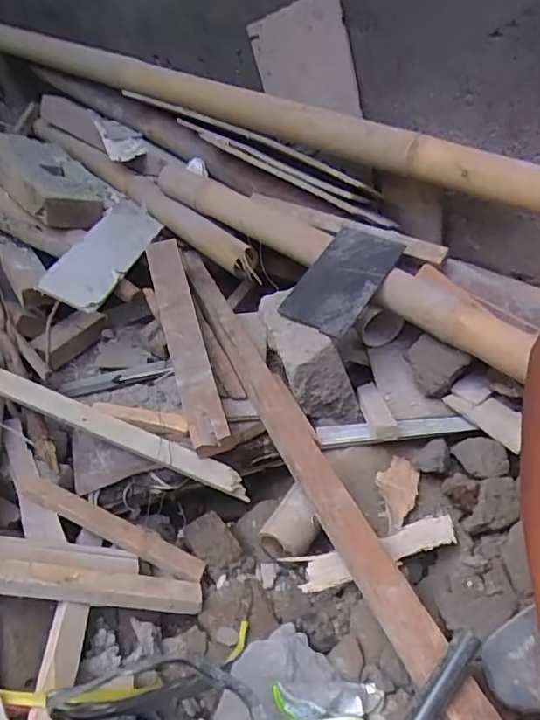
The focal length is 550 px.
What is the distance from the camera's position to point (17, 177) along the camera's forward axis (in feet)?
3.70

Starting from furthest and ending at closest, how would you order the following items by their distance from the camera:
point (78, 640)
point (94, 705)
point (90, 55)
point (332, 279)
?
1. point (90, 55)
2. point (332, 279)
3. point (78, 640)
4. point (94, 705)

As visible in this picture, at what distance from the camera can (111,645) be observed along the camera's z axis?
0.62 m

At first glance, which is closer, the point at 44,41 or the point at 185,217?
the point at 185,217

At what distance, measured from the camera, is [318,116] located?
905 millimetres

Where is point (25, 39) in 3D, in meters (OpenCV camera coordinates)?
(-0.728, -0.954, 1.638)

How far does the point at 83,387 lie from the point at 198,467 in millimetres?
327

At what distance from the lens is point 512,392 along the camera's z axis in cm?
75.3

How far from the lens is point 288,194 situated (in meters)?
0.97

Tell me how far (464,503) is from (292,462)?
0.725 ft

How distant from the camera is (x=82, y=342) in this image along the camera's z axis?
3.397ft

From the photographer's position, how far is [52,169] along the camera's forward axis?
47.22 inches

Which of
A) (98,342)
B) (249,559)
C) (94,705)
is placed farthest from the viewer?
(98,342)

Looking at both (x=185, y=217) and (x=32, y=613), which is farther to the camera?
(x=185, y=217)

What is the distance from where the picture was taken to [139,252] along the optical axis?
3.315 ft

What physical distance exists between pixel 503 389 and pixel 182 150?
85.0cm

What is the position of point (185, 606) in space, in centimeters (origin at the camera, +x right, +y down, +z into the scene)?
(-10.1, 29.4, 65.5)

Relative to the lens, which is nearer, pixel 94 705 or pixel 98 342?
pixel 94 705

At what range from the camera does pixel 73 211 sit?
1.07 meters

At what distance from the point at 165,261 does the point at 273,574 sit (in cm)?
54.0

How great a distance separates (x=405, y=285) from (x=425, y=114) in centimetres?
29.5

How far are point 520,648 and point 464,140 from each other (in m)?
0.71

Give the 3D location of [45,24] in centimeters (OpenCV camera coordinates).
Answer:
(-60.8, -90.6, 148.6)
